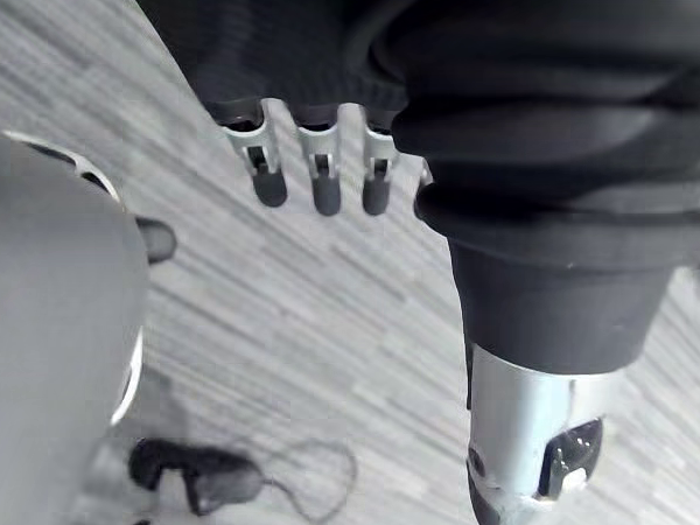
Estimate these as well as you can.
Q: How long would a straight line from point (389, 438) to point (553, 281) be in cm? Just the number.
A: 70.0
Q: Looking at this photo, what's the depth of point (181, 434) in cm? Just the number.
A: 56.3
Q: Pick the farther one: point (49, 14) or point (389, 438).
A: point (389, 438)
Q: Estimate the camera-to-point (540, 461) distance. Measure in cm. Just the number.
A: 8.3
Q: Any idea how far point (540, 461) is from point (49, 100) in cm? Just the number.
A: 69.4
